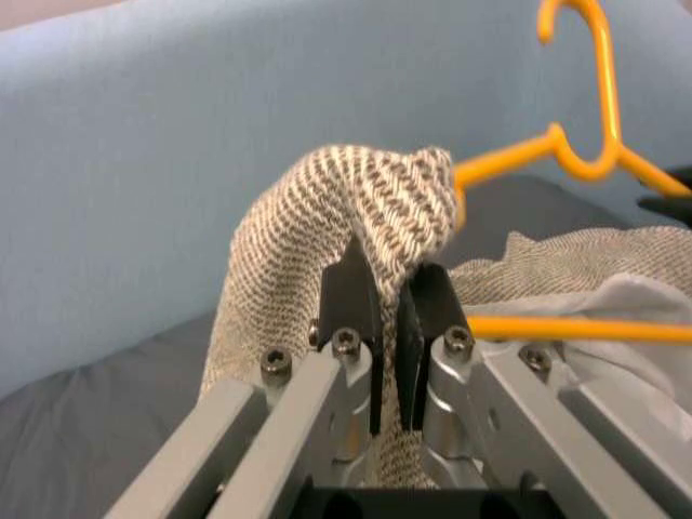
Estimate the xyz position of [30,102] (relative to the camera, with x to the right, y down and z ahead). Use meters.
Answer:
(-0.410, -0.156, 0.455)

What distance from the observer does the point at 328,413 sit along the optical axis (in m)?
0.077

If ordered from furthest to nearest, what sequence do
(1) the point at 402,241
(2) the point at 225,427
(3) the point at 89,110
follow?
(3) the point at 89,110
(1) the point at 402,241
(2) the point at 225,427

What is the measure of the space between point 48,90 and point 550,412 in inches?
23.99

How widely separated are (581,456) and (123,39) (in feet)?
1.949

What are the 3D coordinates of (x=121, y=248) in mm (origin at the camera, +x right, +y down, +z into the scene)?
(-357, -16, 560)

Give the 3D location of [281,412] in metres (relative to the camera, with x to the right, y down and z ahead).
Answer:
(-0.013, 0.023, 0.071)

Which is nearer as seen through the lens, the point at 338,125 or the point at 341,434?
the point at 341,434

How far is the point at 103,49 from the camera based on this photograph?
46.9 centimetres

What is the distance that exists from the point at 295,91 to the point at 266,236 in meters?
0.468

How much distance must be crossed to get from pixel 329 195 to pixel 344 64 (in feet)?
1.613

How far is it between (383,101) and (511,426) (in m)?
0.595

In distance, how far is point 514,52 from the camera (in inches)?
26.66

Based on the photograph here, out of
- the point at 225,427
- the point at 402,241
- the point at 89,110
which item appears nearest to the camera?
the point at 225,427

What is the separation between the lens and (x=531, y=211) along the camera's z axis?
25.94 inches

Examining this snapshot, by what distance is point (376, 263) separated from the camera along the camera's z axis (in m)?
0.117

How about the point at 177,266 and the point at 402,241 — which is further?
the point at 177,266

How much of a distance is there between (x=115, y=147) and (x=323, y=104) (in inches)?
12.48

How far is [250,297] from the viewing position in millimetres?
142

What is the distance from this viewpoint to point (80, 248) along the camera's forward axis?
53.8cm

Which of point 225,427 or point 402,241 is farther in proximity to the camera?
point 402,241

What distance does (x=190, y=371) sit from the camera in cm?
53.9

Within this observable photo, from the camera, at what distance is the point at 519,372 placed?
0.077 metres
